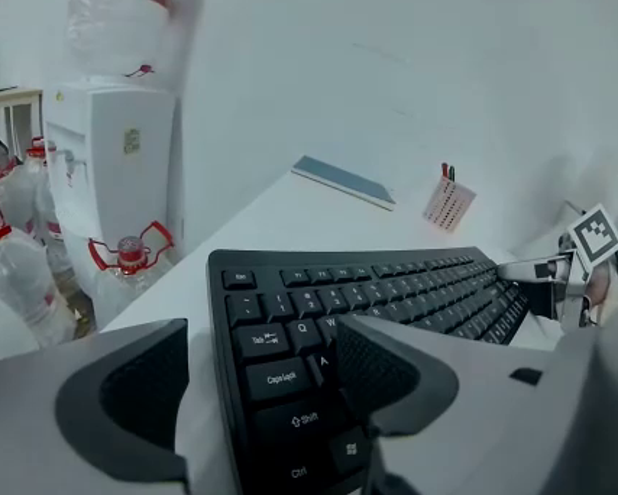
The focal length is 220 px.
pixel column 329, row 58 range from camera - 391 millimetres
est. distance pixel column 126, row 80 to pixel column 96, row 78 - 79 millimetres
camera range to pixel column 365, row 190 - 432 millimetres
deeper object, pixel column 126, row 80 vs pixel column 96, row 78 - pixel column 126, row 80
